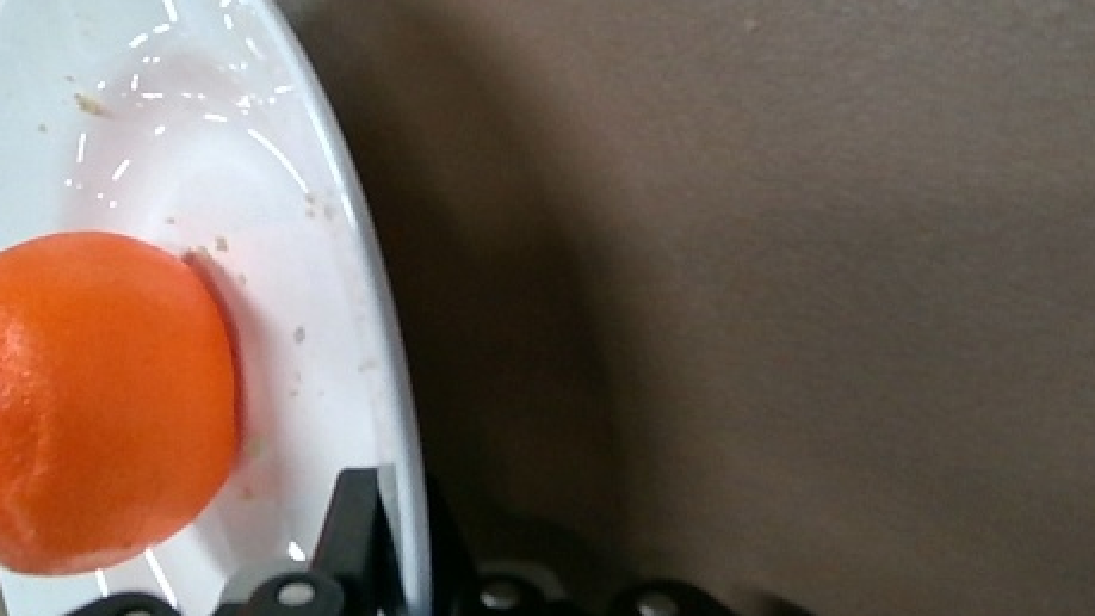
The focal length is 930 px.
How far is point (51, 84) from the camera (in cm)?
24.6
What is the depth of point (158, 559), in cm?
24.6
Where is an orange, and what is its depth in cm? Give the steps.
Position in the image: (79, 354)
Opposite edges: (69, 235), (94, 568)
Apparent size = sqrt((94 - 69)^2 + (568 - 235)^2) = 334 px
Real size ≈ 7.1 cm
Distance from the camera = focal length * real size / apparent size = 930 * 7.1 / 334 = 19.8 cm
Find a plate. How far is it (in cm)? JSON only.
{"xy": [153, 106], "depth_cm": 23.2}
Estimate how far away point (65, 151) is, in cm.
25.6
